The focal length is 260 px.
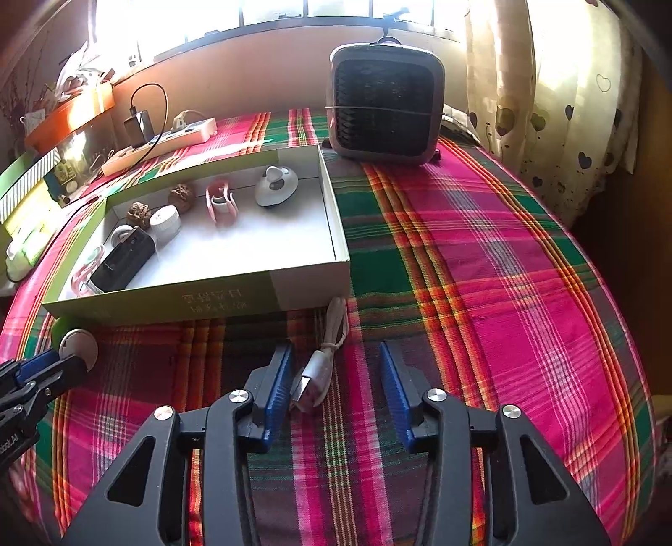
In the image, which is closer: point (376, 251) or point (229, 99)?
point (376, 251)

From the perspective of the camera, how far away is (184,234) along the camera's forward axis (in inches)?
7.37

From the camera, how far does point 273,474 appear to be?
0.089 m

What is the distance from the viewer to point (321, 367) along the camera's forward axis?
0.350 feet

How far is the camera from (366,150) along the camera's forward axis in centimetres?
23.8

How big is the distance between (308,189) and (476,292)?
6.28 inches

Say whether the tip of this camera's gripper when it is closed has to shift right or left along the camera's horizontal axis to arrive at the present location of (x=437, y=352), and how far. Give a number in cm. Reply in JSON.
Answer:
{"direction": "right", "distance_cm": 5.3}

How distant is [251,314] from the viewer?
0.463ft

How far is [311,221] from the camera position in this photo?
0.620 ft

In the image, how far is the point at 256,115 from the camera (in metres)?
0.420

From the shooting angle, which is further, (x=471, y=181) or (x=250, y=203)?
(x=471, y=181)

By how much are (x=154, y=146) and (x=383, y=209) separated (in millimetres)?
410

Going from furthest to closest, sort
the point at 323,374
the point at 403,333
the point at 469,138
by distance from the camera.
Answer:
1. the point at 469,138
2. the point at 403,333
3. the point at 323,374

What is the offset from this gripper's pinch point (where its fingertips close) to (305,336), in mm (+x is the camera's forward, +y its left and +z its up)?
(4, 16, 8)

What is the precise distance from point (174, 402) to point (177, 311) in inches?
2.00

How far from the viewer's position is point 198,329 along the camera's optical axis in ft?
0.443

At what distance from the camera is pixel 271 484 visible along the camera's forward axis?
0.281 ft

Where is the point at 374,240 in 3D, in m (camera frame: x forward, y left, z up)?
(0.177, -0.028, 0.029)

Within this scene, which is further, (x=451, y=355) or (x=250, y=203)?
(x=250, y=203)

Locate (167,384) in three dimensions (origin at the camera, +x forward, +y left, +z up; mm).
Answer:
(113, 92, -57)

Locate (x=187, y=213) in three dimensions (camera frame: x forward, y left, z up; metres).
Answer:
(0.205, 0.135, 0.063)

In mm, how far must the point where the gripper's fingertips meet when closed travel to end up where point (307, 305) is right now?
30

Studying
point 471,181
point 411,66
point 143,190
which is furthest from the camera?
point 471,181

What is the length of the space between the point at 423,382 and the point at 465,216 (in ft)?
0.547

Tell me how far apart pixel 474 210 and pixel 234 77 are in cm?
55.3

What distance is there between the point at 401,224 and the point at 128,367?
216 millimetres

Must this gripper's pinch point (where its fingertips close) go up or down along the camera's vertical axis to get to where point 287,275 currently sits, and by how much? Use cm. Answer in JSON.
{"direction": "up", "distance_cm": 3.9}
